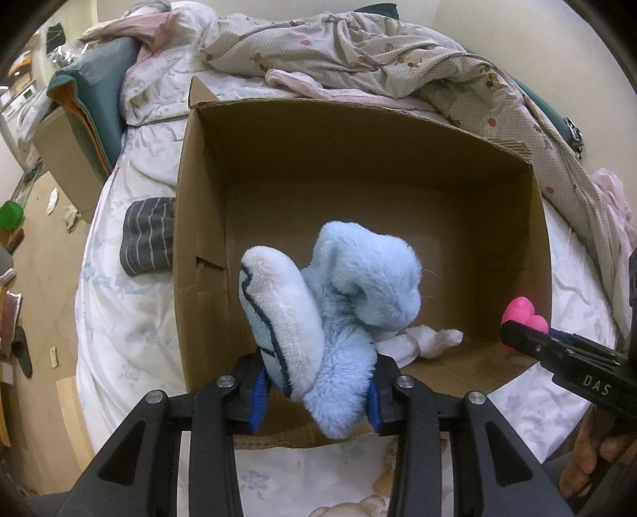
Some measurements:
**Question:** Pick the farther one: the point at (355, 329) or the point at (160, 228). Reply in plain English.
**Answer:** In terms of distance to the camera, between the point at (355, 329) and the point at (160, 228) the larger belongs to the point at (160, 228).

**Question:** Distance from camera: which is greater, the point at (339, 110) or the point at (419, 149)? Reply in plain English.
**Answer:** Of the point at (339, 110) and the point at (419, 149), the more remote from the camera is the point at (419, 149).

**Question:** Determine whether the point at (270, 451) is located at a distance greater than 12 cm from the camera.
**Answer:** Yes.

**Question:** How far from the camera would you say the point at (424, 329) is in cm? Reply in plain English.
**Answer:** The point at (424, 329) appears at a camera distance of 20.5 cm.

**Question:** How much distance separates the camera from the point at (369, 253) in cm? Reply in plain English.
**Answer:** From the lens, the point at (369, 253) is about 8.1 cm away.

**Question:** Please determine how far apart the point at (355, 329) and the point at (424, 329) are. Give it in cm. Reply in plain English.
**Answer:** The point at (355, 329) and the point at (424, 329) are 14.3 cm apart.

